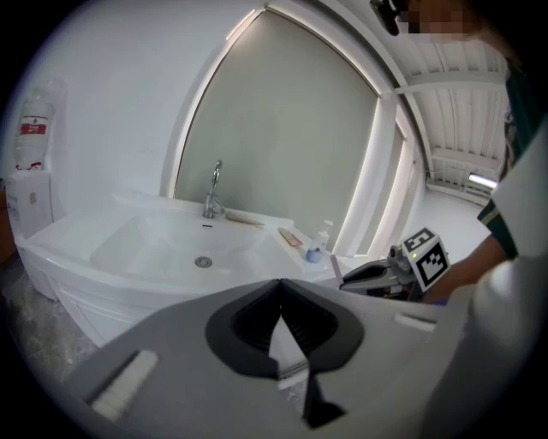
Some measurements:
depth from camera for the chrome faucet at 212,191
52.8 cm
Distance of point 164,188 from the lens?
52.0 cm
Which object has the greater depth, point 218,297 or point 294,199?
point 294,199
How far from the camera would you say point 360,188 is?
122.4 cm
